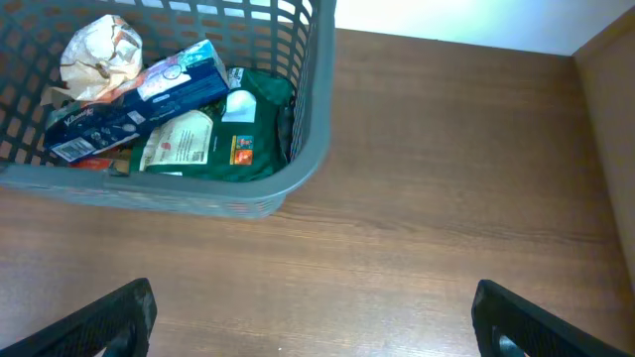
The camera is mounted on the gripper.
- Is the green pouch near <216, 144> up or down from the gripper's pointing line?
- Down.
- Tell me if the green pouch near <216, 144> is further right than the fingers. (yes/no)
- No.
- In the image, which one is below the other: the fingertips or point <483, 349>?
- Point <483, 349>.
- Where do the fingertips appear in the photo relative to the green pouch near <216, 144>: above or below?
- Below.
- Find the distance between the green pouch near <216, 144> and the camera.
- Approx. 17 inches.
